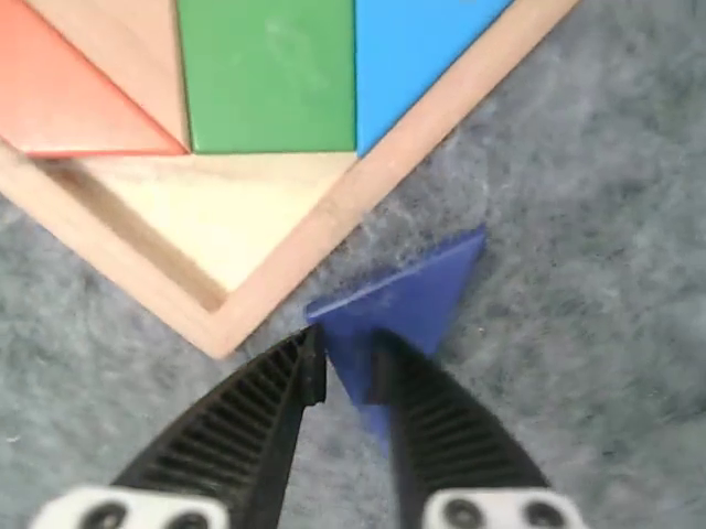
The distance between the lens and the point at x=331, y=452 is 0.143 metres.
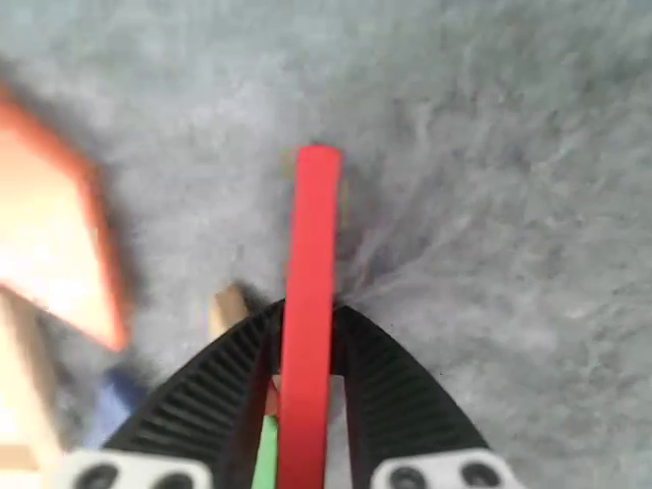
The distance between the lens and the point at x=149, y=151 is 0.105 metres.
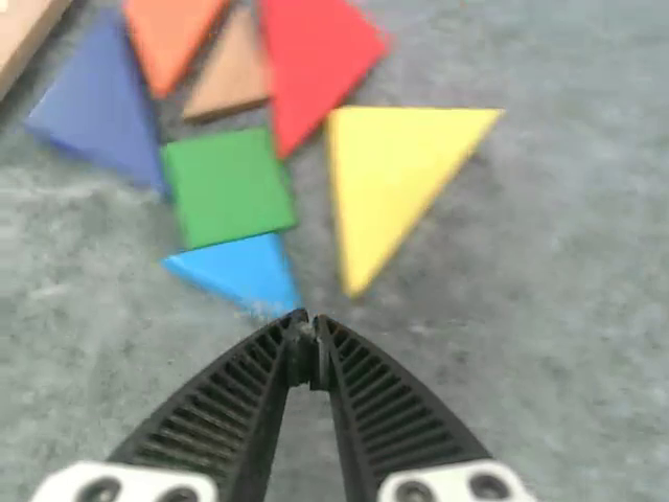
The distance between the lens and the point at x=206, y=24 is 0.161 metres.
